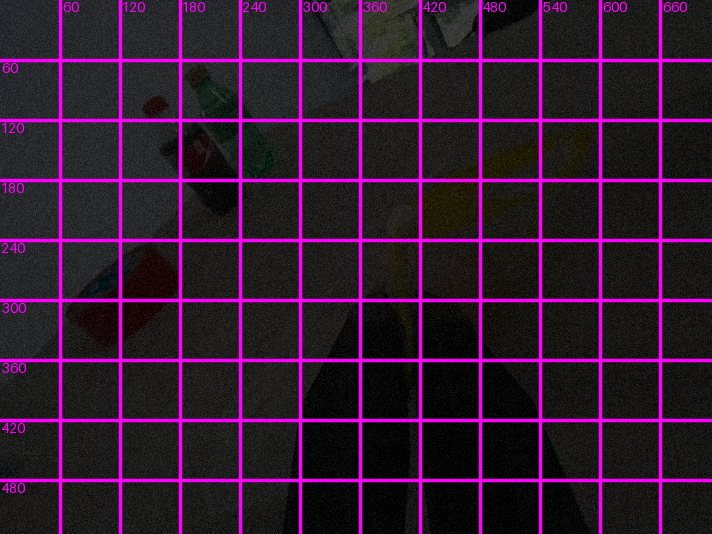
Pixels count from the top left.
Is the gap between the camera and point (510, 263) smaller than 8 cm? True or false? false
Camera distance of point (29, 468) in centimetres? 34.2
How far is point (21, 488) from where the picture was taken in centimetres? 32.5
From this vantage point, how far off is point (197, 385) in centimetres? 30.2
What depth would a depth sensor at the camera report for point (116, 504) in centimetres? 25.2
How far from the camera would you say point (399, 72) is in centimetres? 63.9
